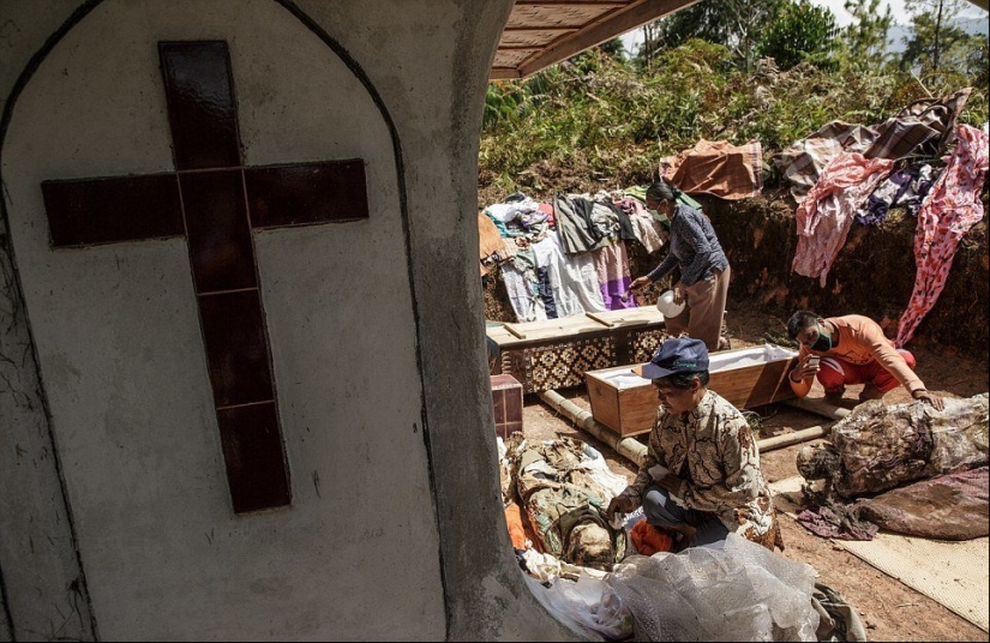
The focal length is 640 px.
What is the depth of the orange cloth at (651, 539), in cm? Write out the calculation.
Endpoints: (630, 537), (672, 537)
Actual size ≈ 24.4 cm
Size in the image = 672 − 630 = 42 px
Depth = focal length × actual size ÷ size in the image = 640 × 24.4 ÷ 42 = 371.8 cm
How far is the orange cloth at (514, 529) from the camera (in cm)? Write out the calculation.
Endpoints: (510, 502), (521, 549)
Actual size ≈ 30.5 cm
Size in the image = √((521 − 510)² + (549 − 502)²) = 48 px
Depth = focal length × actual size ÷ size in the image = 640 × 30.5 ÷ 48 = 406.7 cm
